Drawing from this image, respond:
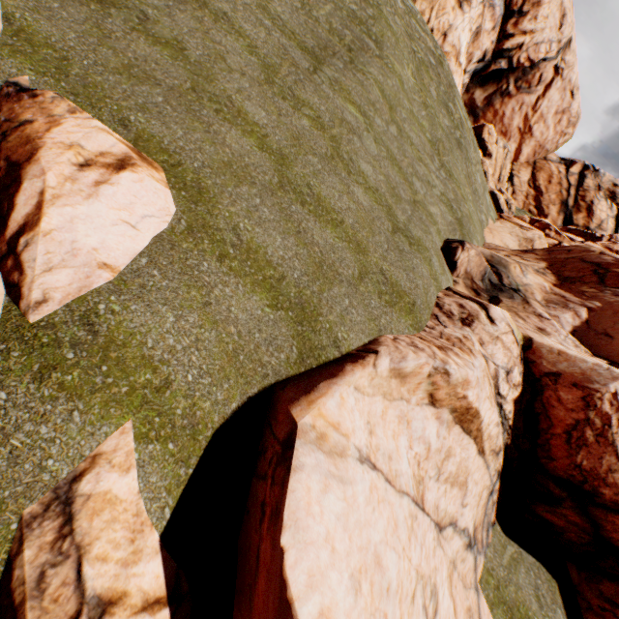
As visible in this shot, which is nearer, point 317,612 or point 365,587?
point 317,612

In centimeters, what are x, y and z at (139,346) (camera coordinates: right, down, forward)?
(-232, 51, 422)

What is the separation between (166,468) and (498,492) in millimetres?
9694

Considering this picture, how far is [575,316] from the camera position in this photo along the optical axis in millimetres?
12117

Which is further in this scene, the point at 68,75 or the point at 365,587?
the point at 68,75

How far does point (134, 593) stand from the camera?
3119 millimetres

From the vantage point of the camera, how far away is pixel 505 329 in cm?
983

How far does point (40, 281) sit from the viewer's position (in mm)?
3887

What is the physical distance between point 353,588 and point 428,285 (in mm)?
8202

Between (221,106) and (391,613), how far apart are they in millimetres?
10352

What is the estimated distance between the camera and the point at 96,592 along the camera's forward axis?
2852 millimetres

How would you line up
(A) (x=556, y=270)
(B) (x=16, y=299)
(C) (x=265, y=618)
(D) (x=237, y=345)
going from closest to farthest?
(C) (x=265, y=618) → (B) (x=16, y=299) → (D) (x=237, y=345) → (A) (x=556, y=270)

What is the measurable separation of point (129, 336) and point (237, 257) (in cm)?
244

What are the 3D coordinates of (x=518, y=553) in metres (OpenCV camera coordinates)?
(6.02, 7.02, 8.89)

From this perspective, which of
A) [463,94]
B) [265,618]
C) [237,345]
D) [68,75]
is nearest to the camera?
[265,618]

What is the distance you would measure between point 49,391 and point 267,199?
5.42 m

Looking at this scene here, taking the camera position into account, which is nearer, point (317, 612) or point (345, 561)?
point (317, 612)

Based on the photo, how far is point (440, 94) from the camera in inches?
812

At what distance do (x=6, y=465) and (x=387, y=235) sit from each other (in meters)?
9.43

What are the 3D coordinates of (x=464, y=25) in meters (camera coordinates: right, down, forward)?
(15.30, -27.97, 30.50)

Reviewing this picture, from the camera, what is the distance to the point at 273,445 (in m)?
4.44

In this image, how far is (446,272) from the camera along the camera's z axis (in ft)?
40.0

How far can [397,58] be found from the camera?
1691 cm
